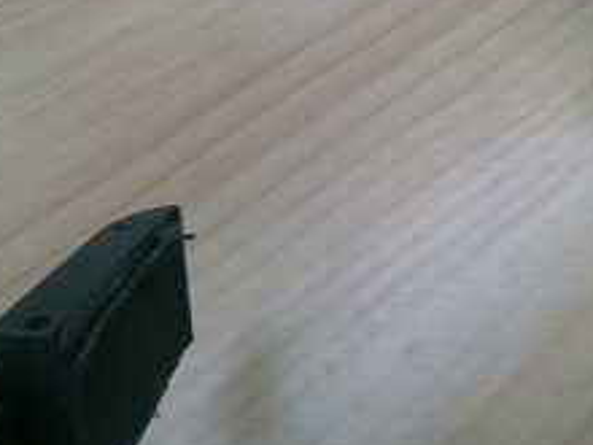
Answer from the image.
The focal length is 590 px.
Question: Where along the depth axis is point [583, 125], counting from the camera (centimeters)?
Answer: Roughly 13.9cm

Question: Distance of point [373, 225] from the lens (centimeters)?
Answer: Roughly 13.5cm

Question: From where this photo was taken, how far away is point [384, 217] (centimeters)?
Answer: Roughly 13.5cm

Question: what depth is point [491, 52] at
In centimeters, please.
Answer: Roughly 15.1cm

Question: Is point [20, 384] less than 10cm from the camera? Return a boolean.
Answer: True

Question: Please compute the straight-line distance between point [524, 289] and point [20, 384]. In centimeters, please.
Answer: Roughly 9.9cm

